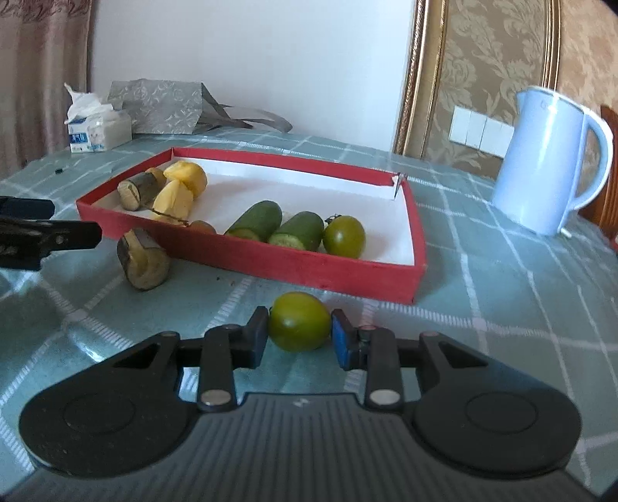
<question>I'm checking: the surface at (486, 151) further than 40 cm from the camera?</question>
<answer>Yes.</answer>
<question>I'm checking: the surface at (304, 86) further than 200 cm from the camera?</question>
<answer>No.</answer>
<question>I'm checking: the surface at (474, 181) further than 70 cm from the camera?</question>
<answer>No.</answer>
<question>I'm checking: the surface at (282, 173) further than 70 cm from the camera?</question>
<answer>No.</answer>
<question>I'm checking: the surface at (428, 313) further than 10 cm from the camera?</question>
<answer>Yes.</answer>
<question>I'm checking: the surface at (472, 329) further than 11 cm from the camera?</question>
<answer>Yes.</answer>
